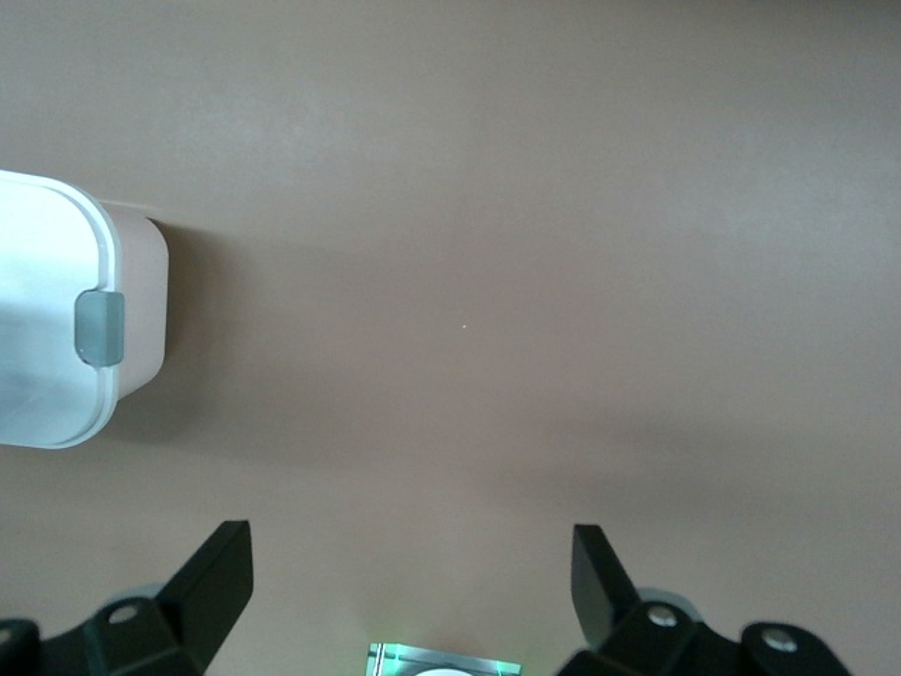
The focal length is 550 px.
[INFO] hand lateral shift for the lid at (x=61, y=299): left 0.318 m
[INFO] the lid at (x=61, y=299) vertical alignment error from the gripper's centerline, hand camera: up 0.060 m
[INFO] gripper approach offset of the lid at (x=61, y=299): 0.304 m
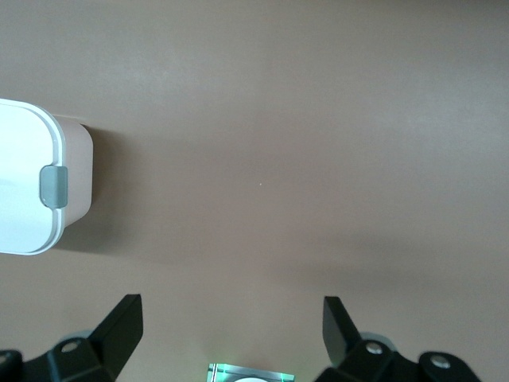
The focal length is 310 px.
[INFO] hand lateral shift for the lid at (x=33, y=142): left 0.316 m
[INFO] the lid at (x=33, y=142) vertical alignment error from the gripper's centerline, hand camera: up 0.099 m
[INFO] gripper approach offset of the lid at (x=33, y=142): 0.301 m
